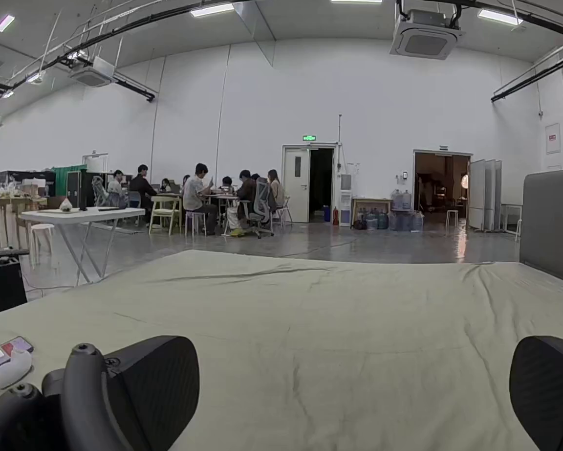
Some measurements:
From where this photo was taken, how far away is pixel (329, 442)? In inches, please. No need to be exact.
13 in
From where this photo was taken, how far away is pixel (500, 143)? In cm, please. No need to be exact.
585 cm
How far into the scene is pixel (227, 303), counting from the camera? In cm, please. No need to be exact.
90 cm
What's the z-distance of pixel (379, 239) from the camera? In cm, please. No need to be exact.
521 cm
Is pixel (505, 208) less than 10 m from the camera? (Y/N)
Y
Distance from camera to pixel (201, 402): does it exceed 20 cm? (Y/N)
Y
